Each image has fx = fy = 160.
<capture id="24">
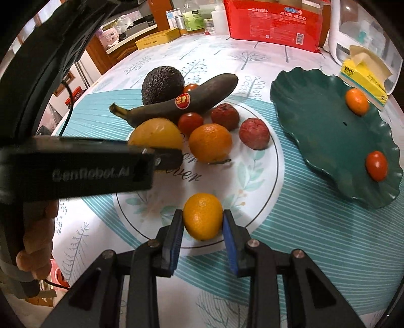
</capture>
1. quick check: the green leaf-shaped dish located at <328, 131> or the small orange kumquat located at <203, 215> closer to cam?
small orange kumquat
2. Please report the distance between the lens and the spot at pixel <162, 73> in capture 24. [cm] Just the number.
16.6
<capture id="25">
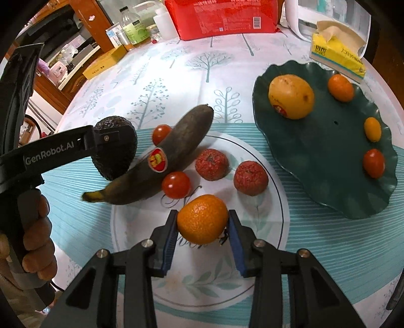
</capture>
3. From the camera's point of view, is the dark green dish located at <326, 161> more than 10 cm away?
Yes
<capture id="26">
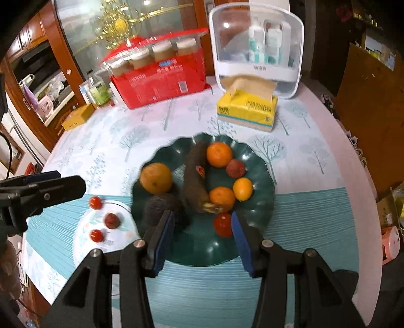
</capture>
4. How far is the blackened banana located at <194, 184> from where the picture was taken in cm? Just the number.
22.6
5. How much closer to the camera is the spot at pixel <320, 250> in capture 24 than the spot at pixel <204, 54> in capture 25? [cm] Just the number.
15.7
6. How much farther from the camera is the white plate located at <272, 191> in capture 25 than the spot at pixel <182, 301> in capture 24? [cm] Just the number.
3.7
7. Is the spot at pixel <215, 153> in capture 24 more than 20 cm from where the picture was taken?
No
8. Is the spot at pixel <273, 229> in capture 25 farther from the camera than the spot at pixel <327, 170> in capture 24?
Yes
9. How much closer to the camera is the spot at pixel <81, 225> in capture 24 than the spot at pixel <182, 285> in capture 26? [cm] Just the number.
3.2
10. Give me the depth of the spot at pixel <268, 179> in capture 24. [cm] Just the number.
13.6
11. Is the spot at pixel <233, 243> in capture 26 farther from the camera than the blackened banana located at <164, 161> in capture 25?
Yes
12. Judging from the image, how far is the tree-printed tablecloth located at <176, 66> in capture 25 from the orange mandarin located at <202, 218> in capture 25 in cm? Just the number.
29.7
